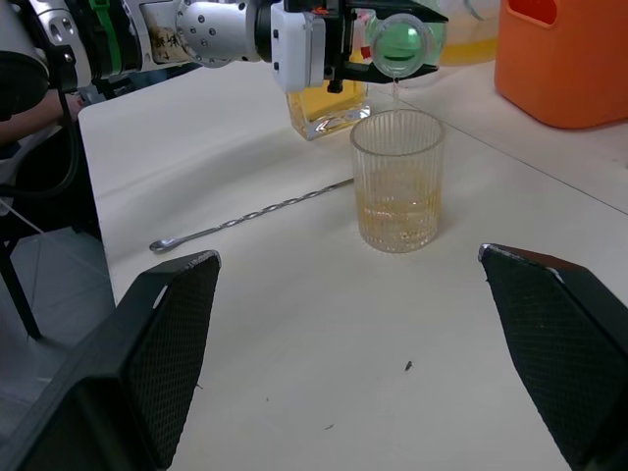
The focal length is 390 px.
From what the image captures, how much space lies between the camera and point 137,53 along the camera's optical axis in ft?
1.002

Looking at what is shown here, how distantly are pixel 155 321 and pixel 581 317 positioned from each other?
73mm

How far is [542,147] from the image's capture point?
390 millimetres

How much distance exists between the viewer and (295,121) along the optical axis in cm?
47.4

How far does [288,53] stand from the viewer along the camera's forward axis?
273mm

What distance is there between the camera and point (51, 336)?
1184 mm

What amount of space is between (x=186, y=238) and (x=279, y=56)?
0.187m

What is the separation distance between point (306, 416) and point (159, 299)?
0.630 ft

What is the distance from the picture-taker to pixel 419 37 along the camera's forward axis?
26.6 centimetres

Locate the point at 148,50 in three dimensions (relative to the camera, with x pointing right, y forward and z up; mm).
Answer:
(-136, 310, 149)

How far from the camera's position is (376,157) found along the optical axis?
269 mm

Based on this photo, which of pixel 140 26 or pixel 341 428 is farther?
pixel 140 26

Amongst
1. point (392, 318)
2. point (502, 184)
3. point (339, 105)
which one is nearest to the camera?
point (392, 318)

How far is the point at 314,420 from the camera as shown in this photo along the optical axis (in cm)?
22.8

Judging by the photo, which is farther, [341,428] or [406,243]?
[406,243]

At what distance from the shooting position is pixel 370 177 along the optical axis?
287 mm

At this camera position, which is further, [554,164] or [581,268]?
[554,164]

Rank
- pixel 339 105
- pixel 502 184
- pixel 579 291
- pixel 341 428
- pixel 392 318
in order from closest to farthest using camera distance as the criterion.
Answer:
pixel 579 291, pixel 341 428, pixel 392 318, pixel 502 184, pixel 339 105

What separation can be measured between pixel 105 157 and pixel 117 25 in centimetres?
26.1

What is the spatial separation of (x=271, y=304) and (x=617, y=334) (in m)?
0.252

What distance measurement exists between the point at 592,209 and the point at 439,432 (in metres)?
0.236

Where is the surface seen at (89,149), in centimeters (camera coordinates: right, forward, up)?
(-31.4, 52.8, 11.5)

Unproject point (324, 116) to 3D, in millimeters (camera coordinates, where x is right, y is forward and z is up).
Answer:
(11, 460, 139)
